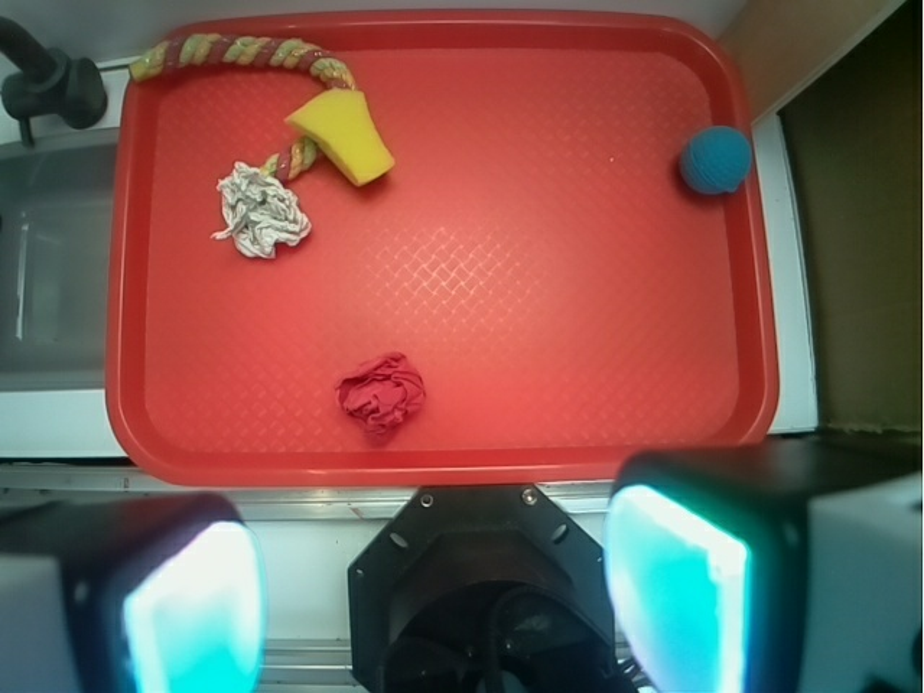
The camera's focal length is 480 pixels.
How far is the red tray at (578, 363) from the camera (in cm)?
30.1
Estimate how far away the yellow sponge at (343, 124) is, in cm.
26.6
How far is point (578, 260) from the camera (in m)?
0.30
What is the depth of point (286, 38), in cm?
29.7
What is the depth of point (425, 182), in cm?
30.1
